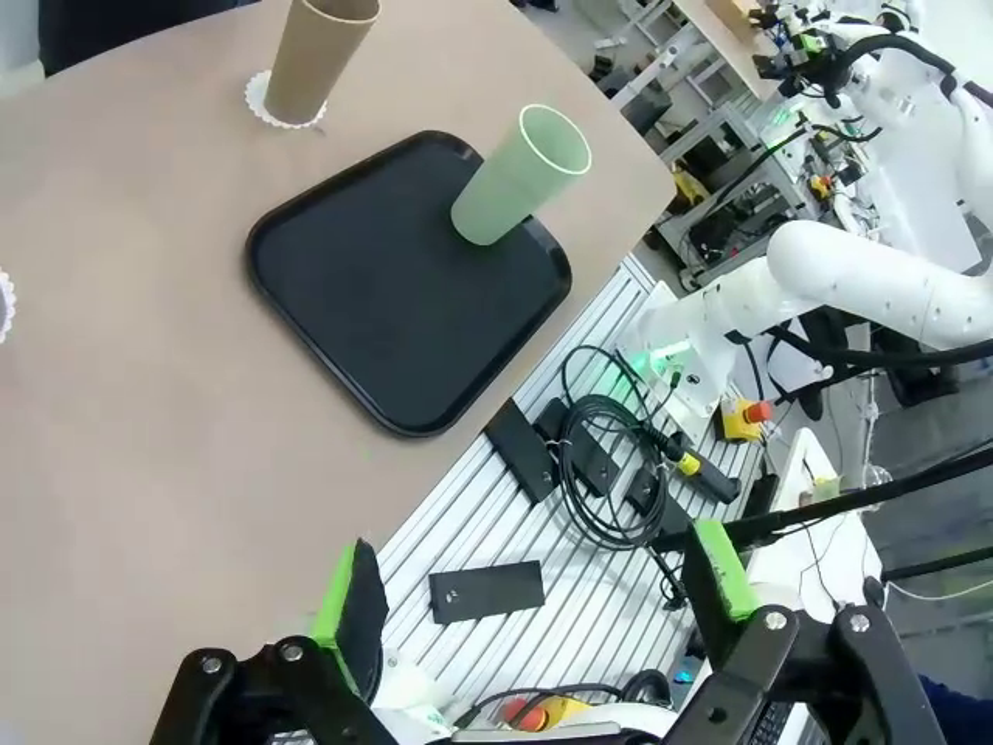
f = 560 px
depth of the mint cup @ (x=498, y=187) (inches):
21.6
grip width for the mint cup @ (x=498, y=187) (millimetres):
72
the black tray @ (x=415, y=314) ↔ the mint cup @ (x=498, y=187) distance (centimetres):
15.5
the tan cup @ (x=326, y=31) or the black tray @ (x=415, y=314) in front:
tan cup
